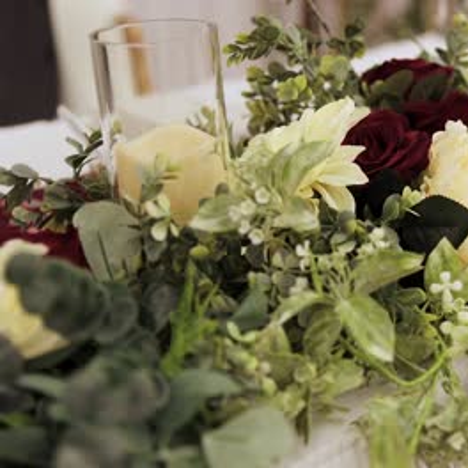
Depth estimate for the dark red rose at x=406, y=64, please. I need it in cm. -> 107.3cm.
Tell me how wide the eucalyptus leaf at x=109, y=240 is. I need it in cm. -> 4.9cm.
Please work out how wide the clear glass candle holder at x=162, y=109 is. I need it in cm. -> 8.2cm.
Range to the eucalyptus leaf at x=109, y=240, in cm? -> 84.8cm.
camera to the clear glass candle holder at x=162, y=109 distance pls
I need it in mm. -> 960mm.
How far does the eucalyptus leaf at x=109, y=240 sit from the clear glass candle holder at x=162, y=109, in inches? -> 5.7in.
